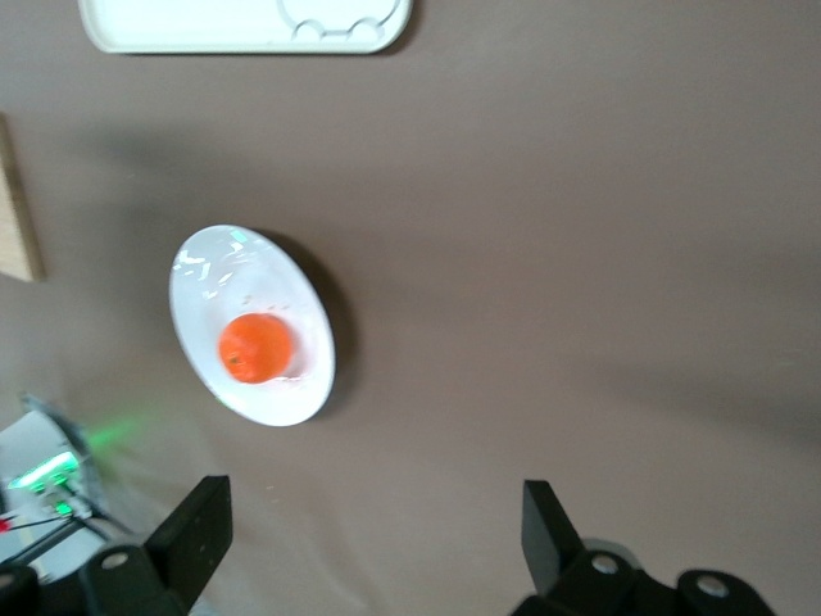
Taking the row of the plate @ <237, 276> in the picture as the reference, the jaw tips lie below it.
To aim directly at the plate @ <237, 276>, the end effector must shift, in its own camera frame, up.
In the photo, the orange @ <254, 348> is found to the left of the gripper.
